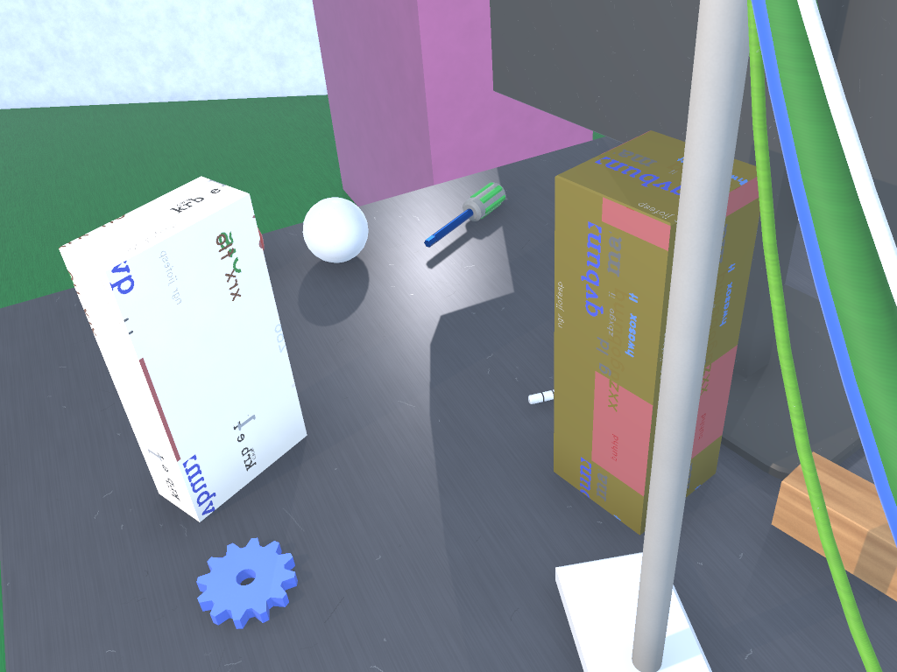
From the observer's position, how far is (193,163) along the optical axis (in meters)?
2.90

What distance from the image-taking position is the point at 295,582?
0.47 m

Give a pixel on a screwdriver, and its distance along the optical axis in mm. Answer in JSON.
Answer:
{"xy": [472, 210], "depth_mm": 778}

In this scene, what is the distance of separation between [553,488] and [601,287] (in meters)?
0.16

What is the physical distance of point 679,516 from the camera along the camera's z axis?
336 millimetres

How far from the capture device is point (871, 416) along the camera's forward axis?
0.17 m

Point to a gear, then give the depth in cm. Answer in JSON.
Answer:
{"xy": [250, 596], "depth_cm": 46.2}

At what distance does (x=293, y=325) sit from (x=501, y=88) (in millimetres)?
260

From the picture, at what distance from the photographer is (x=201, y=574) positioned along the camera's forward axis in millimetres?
486

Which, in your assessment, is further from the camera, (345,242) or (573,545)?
(345,242)

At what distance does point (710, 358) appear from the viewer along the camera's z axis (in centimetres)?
44.4

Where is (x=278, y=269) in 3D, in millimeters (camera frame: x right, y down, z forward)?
(-151, -59, 746)

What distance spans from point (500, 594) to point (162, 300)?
0.787ft

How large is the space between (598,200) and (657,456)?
0.425 ft

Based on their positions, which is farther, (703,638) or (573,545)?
(573,545)

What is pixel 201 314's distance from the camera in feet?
1.52

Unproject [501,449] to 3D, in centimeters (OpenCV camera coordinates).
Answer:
(3.5, 7.4, 54.9)

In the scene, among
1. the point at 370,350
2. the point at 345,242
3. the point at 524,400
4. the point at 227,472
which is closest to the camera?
the point at 227,472

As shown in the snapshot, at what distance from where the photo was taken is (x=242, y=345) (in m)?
0.49
